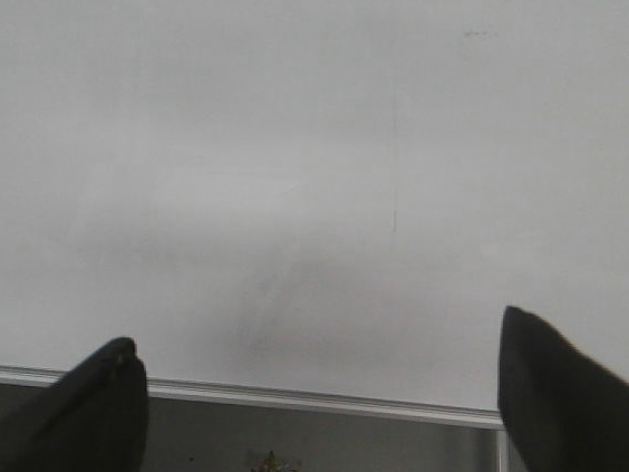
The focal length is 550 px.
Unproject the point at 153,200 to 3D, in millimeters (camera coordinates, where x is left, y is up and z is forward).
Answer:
(83, 18, 283)

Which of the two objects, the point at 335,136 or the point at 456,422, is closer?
the point at 335,136

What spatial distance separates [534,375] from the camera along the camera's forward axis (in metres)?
0.10

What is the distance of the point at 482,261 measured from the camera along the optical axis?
29.1 centimetres

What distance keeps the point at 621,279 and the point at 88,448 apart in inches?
11.11

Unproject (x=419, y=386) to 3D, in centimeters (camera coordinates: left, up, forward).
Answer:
(-6.9, -9.8, 36.2)

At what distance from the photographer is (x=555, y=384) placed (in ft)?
0.31

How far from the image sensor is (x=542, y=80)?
9.06 inches

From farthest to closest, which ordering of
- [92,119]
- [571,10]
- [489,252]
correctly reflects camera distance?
[489,252] → [92,119] → [571,10]

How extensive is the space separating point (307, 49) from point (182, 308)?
177 mm

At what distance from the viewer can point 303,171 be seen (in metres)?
0.27

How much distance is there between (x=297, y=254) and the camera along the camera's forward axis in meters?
0.30

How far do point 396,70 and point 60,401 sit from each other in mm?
189

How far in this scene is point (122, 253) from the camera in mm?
308

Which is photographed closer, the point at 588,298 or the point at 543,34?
the point at 543,34

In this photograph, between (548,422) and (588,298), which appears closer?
(548,422)

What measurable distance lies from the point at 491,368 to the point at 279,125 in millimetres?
206

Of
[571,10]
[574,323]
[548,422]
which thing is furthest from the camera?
[574,323]

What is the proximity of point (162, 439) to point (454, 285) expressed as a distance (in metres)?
0.88

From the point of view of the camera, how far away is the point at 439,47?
22.5 centimetres

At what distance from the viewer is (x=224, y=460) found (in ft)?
3.35

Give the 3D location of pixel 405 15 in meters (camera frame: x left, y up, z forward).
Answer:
(-0.036, 0.088, 0.218)

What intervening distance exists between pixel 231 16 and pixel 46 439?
18.7 centimetres
